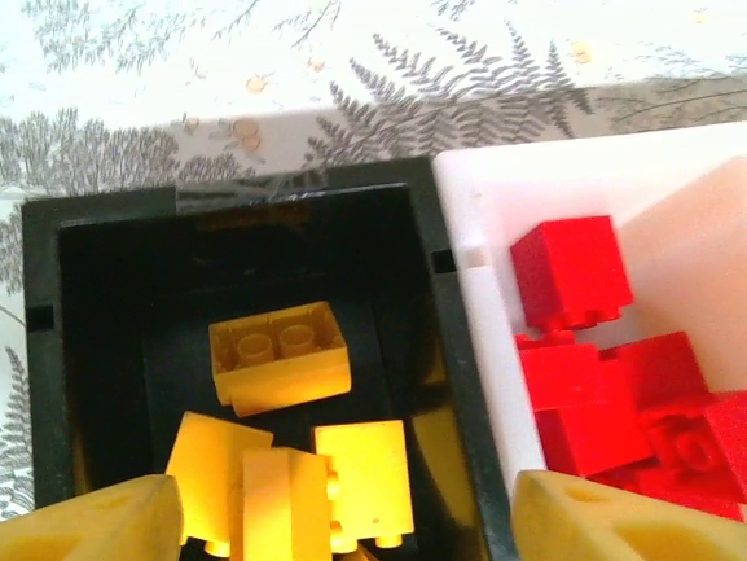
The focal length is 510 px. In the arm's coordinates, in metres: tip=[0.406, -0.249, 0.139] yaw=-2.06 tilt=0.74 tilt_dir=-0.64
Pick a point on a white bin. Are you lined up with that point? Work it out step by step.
White bin: at (474, 220)
Where the gripper would land if lowered vertically: (317, 479)
Gap right in the picture ≈ 0.046 m
Gap up in the picture ≈ 0.074 m
Picture right, in the arm's axes = (cos(yaw), sin(yaw)) = (cos(-2.06), sin(-2.06)) = (-0.470, -0.883)
Picture up, in the arm's axes = (-sin(yaw), cos(yaw)) = (0.883, -0.470)
Move = gap right × picture right + gap up × picture up = 0.046 × (-0.470, -0.883) + 0.074 × (0.883, -0.470) = (0.044, -0.075) m
New position = tip + move = (0.406, -0.249) + (0.044, -0.075) = (0.450, -0.324) m
Length of the move = √(0.044² + (-0.075)²) = 0.087 m
Lined up (within 0.02 m)? 0.087 ≥ 0.02, so no
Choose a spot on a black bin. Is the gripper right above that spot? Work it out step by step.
Black bin: at (42, 363)
Where the gripper would land if lowered vertically: (317, 479)
Gap right in the picture ≈ -0.073 m
Gap up in the picture ≈ 0.031 m
Picture right, in the arm's axes = (cos(yaw), sin(yaw)) = (cos(-2.06), sin(-2.06)) = (-0.470, -0.883)
Picture up, in the arm's axes = (-sin(yaw), cos(yaw)) = (0.883, -0.470)
Move = gap right × picture right + gap up × picture up = -0.073 × (-0.470, -0.883) + 0.031 × (0.883, -0.470) = (0.062, 0.050) m
New position = tip + move = (0.406, -0.249) + (0.062, 0.050) = (0.468, -0.199) m
Length of the move = √(0.062² + 0.050²) = 0.080 m
Lined up (within 0.02 m)? 0.080 ≥ 0.02, so no
